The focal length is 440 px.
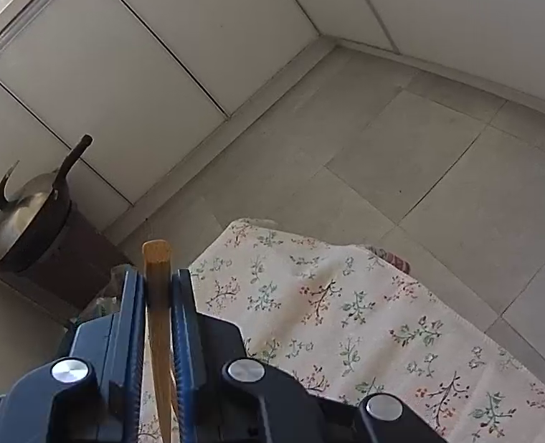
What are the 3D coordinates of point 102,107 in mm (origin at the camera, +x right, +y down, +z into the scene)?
(-475, -321, 1152)

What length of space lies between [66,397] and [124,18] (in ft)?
3.948

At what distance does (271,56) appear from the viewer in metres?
1.304

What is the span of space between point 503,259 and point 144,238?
3.438 feet

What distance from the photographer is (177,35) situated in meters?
1.146

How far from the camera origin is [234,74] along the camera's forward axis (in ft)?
4.211

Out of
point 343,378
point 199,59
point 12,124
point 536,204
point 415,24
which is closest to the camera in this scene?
point 343,378

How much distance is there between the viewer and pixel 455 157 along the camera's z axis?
0.861 m

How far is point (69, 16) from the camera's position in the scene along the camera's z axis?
0.991 meters

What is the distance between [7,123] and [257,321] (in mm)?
965

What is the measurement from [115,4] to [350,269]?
3.138ft

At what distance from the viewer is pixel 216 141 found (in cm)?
136.7

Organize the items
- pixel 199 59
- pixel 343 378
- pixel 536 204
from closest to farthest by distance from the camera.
pixel 343 378 → pixel 536 204 → pixel 199 59

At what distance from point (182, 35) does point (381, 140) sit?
0.620m

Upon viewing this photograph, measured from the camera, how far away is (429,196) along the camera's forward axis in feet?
2.786

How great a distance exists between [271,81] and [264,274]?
3.013 feet

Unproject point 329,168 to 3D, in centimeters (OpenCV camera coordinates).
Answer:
(14.2, -12.5, 107.6)

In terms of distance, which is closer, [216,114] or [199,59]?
[199,59]

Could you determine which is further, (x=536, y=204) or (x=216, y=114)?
(x=216, y=114)

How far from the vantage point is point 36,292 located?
1.034 meters

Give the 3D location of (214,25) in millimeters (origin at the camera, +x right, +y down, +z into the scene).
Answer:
(-150, -561, 1177)

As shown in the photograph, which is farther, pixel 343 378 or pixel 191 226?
pixel 191 226

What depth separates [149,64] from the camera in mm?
1152
